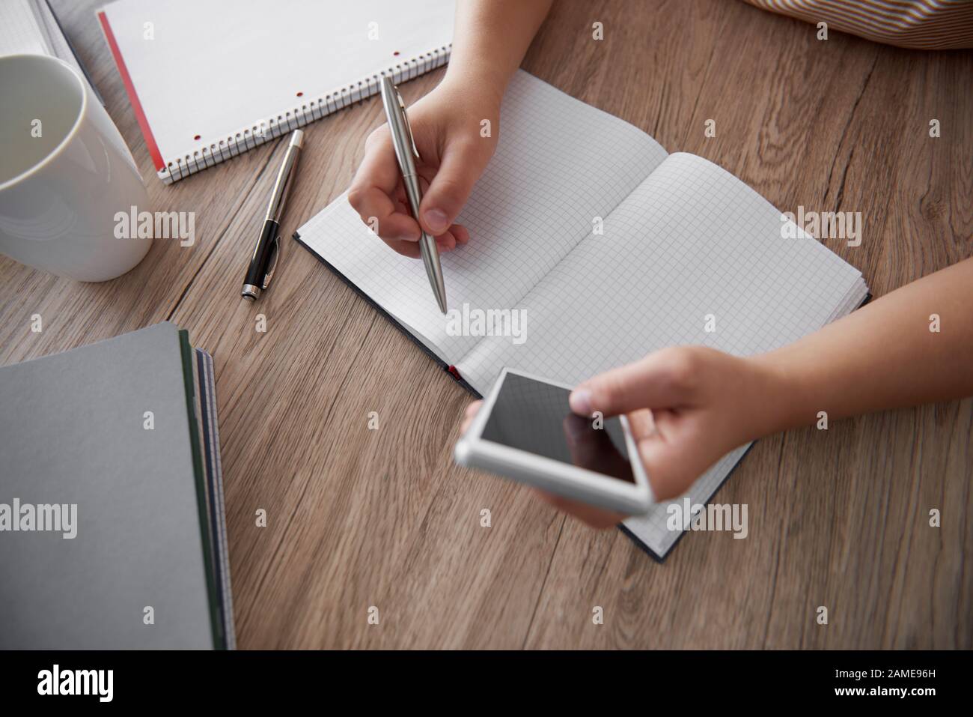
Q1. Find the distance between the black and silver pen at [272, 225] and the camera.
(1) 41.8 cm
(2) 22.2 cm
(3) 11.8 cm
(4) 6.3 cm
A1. 1

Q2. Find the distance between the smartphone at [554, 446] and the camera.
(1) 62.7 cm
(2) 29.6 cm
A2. 2

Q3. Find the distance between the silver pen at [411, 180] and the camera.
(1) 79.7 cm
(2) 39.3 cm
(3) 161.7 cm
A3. 2

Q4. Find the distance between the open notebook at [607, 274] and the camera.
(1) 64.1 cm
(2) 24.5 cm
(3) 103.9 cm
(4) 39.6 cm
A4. 4

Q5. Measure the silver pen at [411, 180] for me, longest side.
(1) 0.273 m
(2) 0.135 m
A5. 2

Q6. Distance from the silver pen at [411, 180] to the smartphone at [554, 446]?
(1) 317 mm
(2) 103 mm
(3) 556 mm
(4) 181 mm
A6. 4

